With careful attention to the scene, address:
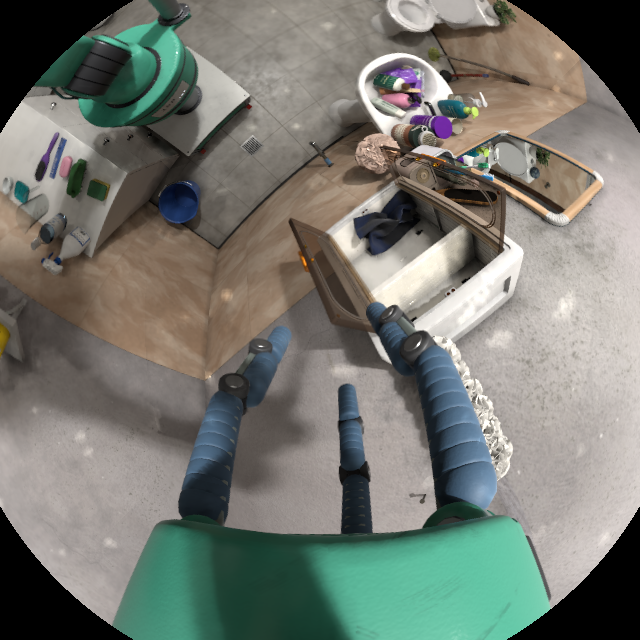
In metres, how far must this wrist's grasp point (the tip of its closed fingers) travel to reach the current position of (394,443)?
0.307

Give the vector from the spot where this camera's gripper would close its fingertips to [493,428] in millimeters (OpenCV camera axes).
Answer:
(213, 114, 38)

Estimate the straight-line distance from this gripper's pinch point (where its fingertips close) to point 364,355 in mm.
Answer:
330

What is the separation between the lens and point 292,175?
1.382 meters

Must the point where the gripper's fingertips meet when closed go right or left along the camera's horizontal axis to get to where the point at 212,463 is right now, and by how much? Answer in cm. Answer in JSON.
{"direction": "left", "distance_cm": 4.5}

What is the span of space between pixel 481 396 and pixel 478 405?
0.76 inches

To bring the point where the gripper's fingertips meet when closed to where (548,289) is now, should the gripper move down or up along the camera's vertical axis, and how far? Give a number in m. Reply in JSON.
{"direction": "up", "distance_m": 0.085}

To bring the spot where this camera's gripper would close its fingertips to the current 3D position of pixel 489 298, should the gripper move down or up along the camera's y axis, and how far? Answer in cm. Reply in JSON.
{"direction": "up", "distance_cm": 6.4}

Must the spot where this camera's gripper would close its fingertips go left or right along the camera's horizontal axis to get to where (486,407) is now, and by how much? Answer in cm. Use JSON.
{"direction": "right", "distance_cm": 21.2}

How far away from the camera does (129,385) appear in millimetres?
560

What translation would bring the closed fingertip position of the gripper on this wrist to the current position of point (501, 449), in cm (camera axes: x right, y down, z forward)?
(21.7, 13.7, 1.6)

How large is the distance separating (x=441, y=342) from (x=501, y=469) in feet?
0.706

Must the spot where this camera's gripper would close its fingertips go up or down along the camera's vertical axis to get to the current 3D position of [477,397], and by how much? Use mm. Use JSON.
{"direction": "down", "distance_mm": 78}

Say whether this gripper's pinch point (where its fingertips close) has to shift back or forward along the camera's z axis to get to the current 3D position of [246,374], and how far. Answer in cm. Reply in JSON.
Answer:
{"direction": "back", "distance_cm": 6.0}

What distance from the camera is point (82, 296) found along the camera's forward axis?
0.511 m

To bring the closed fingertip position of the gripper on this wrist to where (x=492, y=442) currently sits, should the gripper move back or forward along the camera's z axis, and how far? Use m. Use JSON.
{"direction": "forward", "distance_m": 0.031}

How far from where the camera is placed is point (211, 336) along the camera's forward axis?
39.54 inches

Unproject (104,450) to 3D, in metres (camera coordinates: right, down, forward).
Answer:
(-0.639, 0.387, 0.354)

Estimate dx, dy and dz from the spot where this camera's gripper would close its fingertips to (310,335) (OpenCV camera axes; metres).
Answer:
(-0.037, 0.016, 0.439)
